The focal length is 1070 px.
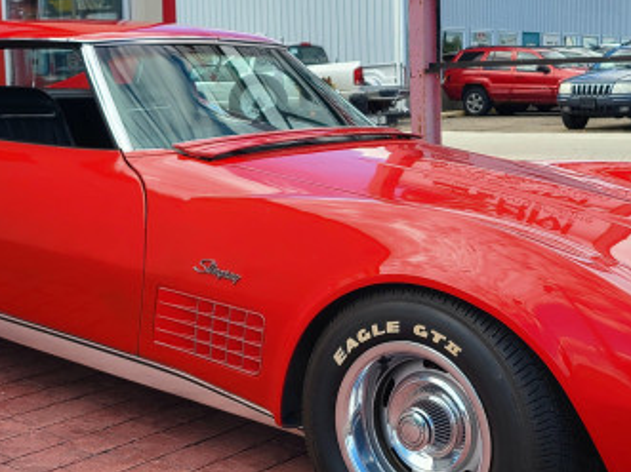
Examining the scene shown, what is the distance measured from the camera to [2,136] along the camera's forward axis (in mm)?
3640

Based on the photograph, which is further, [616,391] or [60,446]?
[60,446]

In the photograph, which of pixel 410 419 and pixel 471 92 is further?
pixel 471 92

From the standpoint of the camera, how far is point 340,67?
19.2m

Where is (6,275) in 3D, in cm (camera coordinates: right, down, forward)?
(-100, 13, 353)

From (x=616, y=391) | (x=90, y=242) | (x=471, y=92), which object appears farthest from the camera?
(x=471, y=92)

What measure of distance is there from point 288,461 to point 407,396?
2.65 ft

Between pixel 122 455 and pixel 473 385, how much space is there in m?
1.38

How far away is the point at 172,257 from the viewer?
300cm

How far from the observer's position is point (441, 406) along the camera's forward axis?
8.32ft

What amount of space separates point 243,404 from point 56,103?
135 cm

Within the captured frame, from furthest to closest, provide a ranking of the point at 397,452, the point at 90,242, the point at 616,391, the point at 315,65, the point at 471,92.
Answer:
1. the point at 471,92
2. the point at 315,65
3. the point at 90,242
4. the point at 397,452
5. the point at 616,391

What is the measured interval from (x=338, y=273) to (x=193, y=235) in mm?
516

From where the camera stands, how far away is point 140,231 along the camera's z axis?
309 centimetres

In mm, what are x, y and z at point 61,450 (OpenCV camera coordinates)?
(-785, 664, 3383)

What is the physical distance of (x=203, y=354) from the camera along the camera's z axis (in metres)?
2.96

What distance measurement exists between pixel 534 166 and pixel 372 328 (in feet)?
4.09

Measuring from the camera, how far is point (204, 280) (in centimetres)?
292

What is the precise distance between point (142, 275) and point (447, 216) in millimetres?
964

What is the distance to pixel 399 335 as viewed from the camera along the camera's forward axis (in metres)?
2.49

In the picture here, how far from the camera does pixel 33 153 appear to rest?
3457mm

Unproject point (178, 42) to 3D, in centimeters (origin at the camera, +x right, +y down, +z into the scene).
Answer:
(-47, -67, 367)

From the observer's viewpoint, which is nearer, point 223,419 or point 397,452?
point 397,452
